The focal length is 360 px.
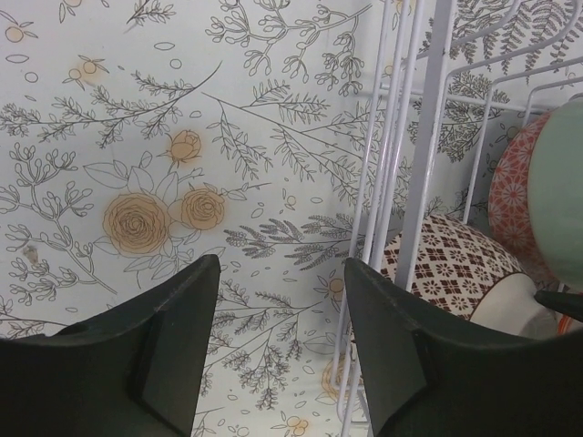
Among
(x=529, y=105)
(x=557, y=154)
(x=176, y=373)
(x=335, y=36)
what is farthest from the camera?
(x=529, y=105)

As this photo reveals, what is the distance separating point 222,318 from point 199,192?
0.279 feet

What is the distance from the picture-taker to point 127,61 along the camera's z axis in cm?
20.4

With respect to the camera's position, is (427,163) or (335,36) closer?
(427,163)

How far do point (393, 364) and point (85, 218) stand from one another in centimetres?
19.9

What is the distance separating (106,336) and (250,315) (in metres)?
0.182

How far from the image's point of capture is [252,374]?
24.9cm

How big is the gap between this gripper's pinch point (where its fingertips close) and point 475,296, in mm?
90

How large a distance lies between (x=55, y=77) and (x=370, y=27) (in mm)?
189

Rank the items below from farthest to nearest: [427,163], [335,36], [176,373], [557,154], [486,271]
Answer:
[335,36] → [557,154] → [486,271] → [427,163] → [176,373]

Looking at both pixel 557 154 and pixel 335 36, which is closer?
pixel 557 154

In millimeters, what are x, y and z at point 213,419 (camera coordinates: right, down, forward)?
(-50, 139, 250)

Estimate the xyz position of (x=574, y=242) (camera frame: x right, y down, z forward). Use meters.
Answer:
(0.156, 0.011, 0.190)

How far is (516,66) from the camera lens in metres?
0.241

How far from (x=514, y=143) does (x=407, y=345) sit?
0.196 metres

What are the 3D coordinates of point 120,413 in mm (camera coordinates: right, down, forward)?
(-31, 36, 67)

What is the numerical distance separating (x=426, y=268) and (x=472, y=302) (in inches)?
0.95

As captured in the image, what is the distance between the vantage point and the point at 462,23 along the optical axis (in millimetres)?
230

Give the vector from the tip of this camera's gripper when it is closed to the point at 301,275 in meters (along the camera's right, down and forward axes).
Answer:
(0.013, 0.018, 0.093)

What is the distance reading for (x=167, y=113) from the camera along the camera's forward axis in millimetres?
212

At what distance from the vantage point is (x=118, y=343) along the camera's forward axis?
0.203 feet

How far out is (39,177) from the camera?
0.207 metres

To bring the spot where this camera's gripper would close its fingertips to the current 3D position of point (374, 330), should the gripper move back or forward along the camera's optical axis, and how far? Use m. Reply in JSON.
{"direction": "back", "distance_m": 0.047}

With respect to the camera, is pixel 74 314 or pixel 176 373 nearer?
pixel 176 373

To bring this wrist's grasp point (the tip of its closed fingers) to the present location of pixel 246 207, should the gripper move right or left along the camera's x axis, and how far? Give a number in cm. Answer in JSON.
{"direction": "left", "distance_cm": 2.3}

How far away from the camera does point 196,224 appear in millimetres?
225

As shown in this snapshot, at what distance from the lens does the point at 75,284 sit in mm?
220
